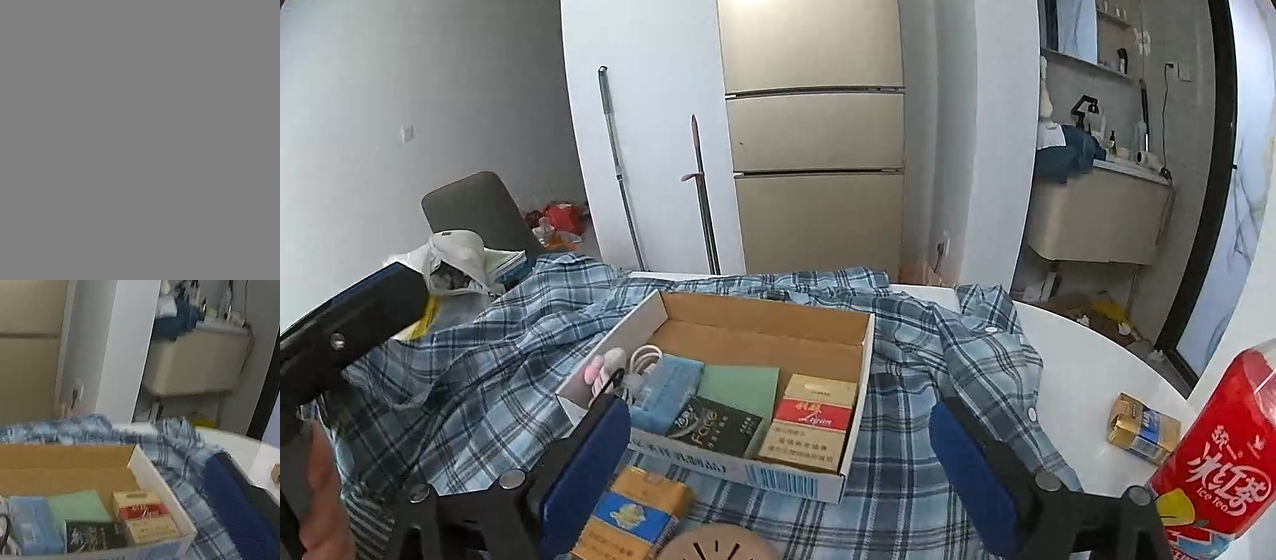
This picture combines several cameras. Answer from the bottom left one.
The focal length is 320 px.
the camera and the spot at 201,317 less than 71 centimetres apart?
No.
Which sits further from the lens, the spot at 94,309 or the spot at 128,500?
The spot at 94,309.
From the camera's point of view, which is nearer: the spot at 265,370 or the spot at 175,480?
The spot at 175,480.
